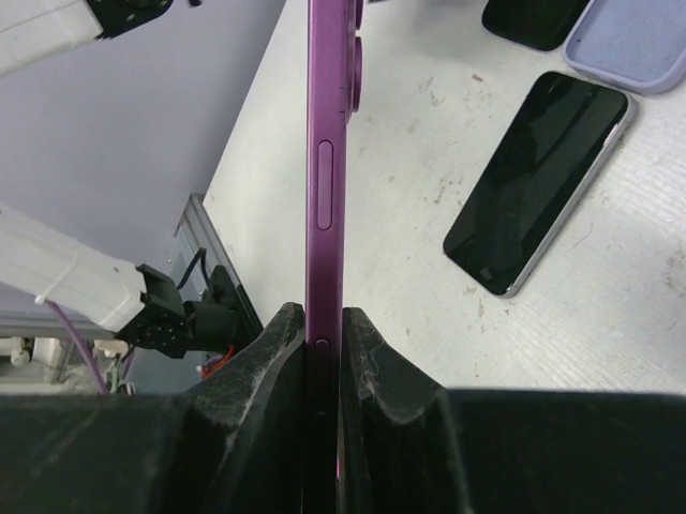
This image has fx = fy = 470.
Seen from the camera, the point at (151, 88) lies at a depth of 26.1 inches.
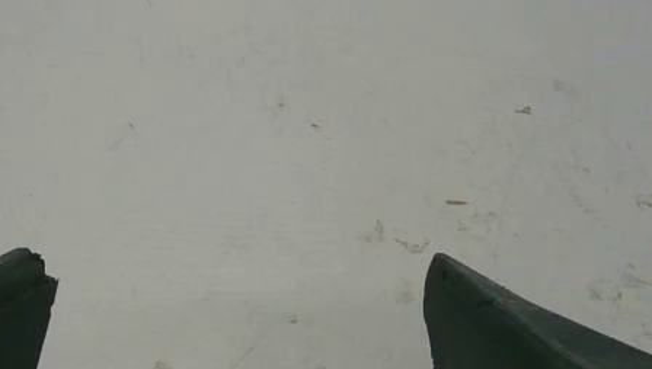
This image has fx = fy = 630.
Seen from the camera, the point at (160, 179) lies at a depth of 14.4 inches.
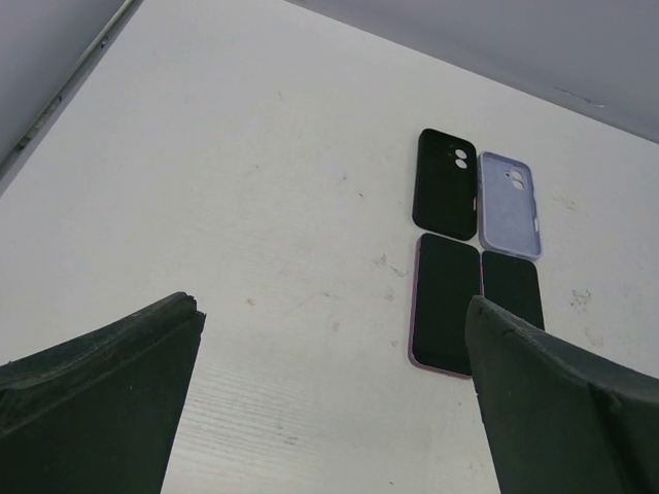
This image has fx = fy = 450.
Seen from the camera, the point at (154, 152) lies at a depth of 17.7 inches.
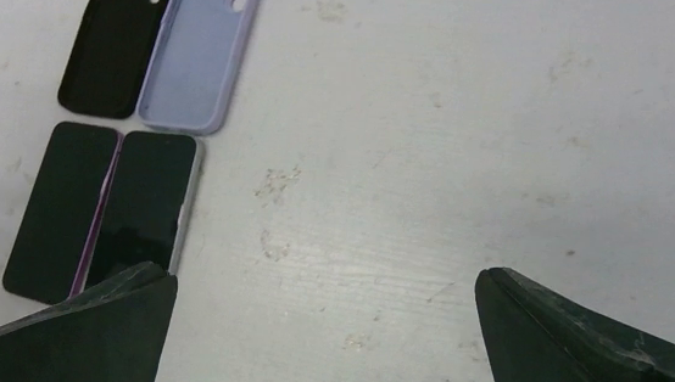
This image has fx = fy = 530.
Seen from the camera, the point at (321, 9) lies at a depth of 16.6 inches.
